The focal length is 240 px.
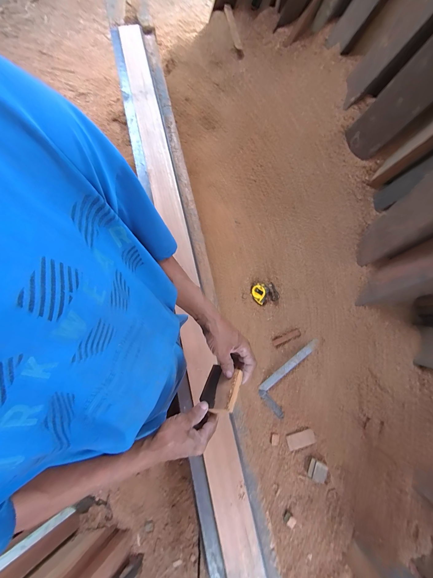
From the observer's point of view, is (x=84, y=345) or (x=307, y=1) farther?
(x=307, y=1)

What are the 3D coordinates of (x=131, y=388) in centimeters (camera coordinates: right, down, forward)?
(-12.1, 14.0, 34.6)

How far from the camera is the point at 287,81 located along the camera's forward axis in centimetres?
101.8

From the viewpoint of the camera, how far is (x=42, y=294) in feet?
0.646

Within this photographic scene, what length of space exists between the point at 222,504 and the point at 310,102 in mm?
1295

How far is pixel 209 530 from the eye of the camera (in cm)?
56.2

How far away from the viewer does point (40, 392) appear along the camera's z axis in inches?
8.49

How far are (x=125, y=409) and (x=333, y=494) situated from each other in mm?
870

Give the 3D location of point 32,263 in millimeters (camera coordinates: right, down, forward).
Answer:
(-141, -19, 186)

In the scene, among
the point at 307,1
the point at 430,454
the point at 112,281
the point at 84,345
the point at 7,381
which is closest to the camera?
the point at 7,381

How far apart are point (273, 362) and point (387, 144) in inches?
31.81

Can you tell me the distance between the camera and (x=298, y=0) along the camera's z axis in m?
0.966

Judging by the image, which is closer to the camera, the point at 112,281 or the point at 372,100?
the point at 112,281

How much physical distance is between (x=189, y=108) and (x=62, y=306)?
4.594ft

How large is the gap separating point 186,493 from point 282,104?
68.81 inches

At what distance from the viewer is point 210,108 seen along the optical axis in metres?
1.229

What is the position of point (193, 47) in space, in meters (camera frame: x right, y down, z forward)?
(-0.117, -1.231, 1.244)

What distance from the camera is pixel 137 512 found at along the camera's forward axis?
107.8 cm

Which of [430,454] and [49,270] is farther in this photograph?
[430,454]

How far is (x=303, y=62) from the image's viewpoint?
38.26 inches

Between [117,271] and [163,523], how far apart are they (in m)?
1.317

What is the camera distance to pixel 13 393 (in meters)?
0.192

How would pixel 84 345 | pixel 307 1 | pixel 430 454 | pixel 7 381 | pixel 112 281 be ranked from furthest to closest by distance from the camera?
pixel 307 1 → pixel 430 454 → pixel 112 281 → pixel 84 345 → pixel 7 381
